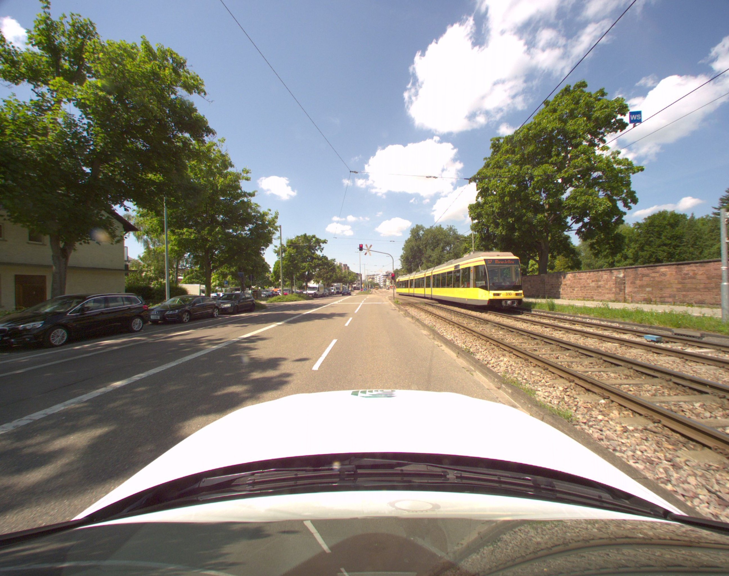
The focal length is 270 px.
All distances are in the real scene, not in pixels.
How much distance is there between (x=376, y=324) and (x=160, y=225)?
56.4 ft

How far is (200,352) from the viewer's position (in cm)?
664

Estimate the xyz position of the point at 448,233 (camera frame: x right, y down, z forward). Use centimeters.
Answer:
(2078, -1390, 7226)

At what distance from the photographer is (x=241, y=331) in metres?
9.92

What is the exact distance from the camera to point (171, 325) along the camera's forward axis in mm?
13436

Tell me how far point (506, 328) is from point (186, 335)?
11.2 metres

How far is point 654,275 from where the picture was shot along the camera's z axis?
46.3 feet

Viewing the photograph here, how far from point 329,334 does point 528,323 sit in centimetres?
778

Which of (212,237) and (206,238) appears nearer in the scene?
(212,237)

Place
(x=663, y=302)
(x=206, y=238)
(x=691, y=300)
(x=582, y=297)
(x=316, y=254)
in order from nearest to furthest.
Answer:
(x=691, y=300), (x=663, y=302), (x=582, y=297), (x=206, y=238), (x=316, y=254)

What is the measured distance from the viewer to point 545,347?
6886mm

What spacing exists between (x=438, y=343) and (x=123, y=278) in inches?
978

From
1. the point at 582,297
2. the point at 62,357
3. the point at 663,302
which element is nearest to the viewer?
the point at 62,357

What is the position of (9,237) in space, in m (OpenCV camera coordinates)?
(-19.89, -2.67, 15.08)

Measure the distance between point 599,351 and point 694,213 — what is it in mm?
91123

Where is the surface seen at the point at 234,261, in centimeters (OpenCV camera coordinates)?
(-1107, -204, 2234)

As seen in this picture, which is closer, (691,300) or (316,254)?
(691,300)

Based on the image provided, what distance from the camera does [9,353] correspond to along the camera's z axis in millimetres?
7749

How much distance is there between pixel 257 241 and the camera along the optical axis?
21434 mm

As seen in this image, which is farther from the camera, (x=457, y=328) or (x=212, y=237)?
(x=212, y=237)

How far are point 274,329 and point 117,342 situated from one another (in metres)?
4.81

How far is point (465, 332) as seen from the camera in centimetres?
937

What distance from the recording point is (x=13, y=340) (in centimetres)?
765
